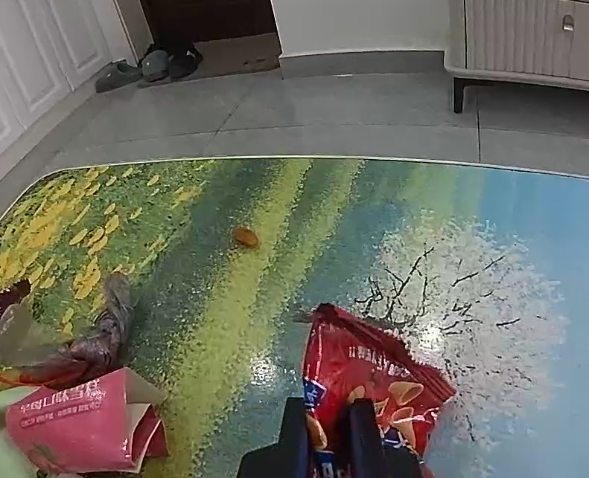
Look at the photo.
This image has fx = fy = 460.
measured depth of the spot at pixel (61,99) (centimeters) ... 195.5
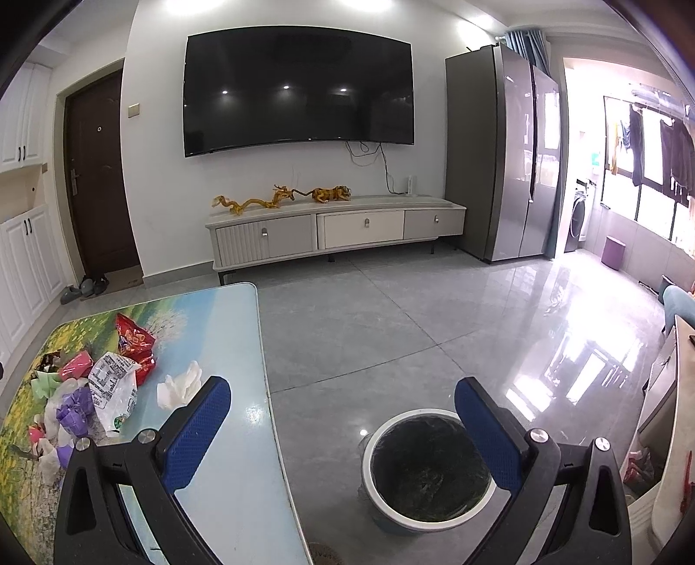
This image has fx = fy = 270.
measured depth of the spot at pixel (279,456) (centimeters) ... 21.7
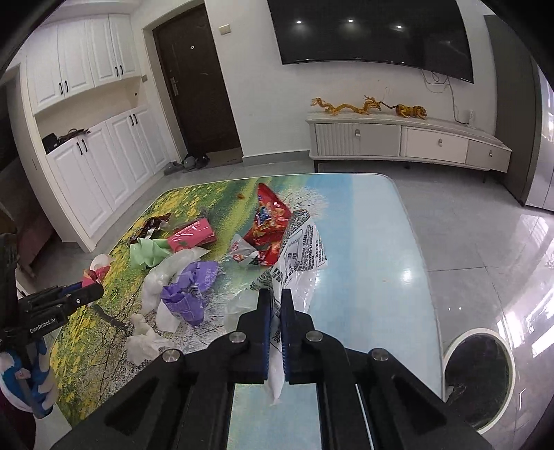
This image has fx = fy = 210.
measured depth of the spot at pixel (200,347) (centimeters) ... 19.8
